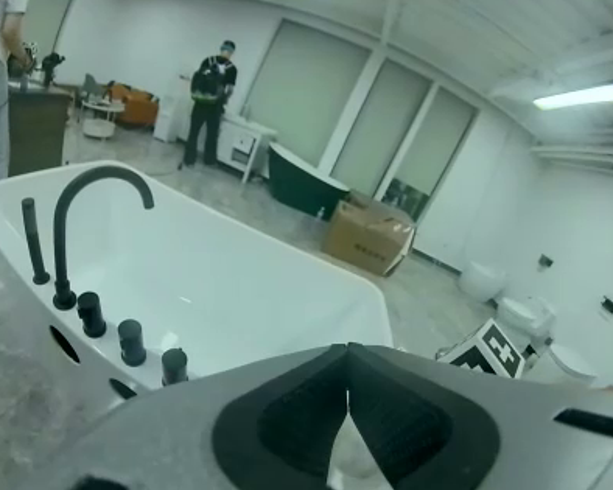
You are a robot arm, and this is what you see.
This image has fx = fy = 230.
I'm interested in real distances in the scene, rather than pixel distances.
need distance the point at column 151, row 143 to the point at column 427, row 168
Roughly is fine. Reply in plain English. Answer: Somewhere around 4.4 m.
Distance from the point at column 486, row 38 to the point at column 128, row 254? Roughly is fine. Reply in plain English. Answer: About 3.7 m, straight-line.
Tell me the distance from the viewpoint to the point at column 151, row 143. Roughly is fine. Reply in plain English. Answer: That's 3.2 m.
Is the point at column 221, row 273 less than 0.5 m out from the lens? Write 1 for yes and 0 for no. Answer: 0
What is the distance between the camera and the point at column 486, row 38? Roughly is fine. Reply in plain English. Answer: 1.6 m or so.
